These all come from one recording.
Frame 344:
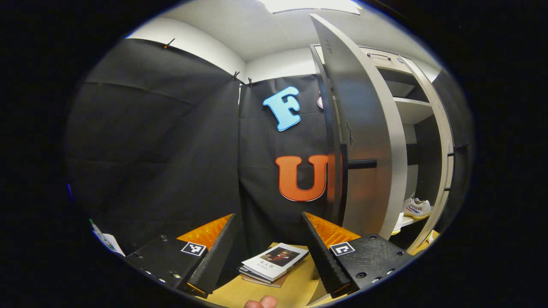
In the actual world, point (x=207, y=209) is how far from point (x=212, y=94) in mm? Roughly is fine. 745
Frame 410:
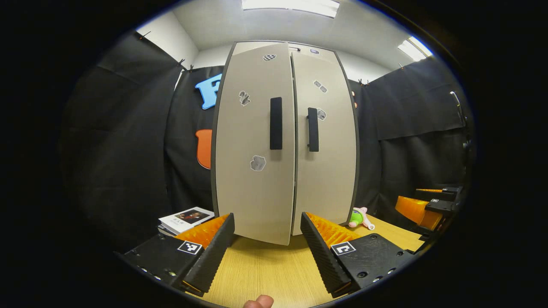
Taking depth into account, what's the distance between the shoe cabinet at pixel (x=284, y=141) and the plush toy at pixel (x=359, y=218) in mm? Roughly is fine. 618
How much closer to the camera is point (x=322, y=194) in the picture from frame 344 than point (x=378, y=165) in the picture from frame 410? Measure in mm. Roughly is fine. 226
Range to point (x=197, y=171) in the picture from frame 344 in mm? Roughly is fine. 605
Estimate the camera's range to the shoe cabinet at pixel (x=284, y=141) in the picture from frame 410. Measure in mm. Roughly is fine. 320
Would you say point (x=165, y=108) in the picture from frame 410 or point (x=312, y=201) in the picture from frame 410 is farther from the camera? point (x=165, y=108) in the picture from frame 410
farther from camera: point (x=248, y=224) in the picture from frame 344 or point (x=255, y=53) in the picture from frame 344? point (x=255, y=53) in the picture from frame 344
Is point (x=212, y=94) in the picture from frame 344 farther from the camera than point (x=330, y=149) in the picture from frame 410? Yep
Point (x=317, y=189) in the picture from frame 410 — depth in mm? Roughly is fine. 367
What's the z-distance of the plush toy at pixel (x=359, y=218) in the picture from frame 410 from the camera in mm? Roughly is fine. 529
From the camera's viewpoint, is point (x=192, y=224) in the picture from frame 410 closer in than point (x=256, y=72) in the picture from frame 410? Nope
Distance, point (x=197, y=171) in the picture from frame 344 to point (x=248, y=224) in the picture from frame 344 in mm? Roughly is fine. 549
